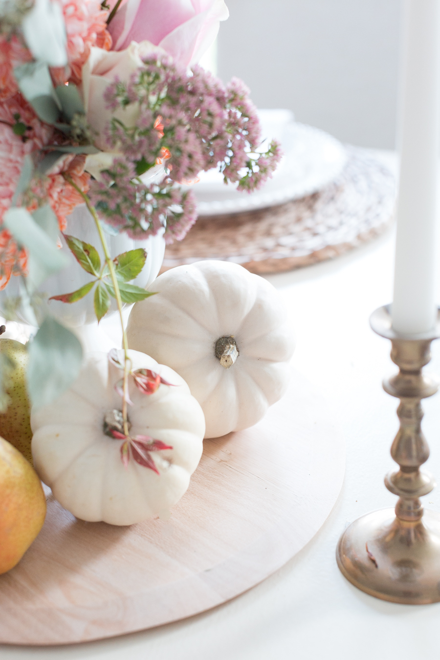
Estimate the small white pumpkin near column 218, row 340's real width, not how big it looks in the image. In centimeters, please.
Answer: Just about 9.3 cm.
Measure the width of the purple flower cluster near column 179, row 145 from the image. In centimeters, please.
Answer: 8.7 cm wide.
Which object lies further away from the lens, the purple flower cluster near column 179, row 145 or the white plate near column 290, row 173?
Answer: The white plate, by depth.
